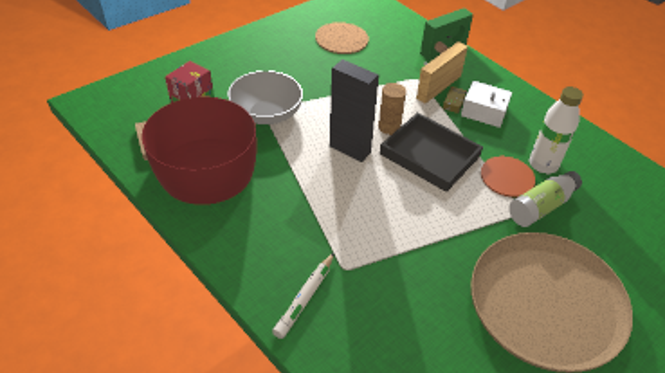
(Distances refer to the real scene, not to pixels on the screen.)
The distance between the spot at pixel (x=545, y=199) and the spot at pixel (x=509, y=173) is 10 cm.
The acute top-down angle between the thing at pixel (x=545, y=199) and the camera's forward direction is 53°.
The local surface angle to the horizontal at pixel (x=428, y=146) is 0°.
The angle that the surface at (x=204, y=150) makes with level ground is 0°.
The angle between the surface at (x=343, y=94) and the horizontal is 90°.
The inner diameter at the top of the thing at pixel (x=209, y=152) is 15 cm.
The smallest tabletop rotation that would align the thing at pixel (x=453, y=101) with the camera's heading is 20°.
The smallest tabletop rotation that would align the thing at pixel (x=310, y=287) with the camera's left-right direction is 61°.
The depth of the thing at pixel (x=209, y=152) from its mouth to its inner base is 7 cm.
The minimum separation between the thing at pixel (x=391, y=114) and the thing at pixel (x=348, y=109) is 5 cm.
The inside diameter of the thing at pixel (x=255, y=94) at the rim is 11 cm.
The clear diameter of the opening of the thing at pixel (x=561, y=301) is 20 cm.
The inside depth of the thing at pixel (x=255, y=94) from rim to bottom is 4 cm.
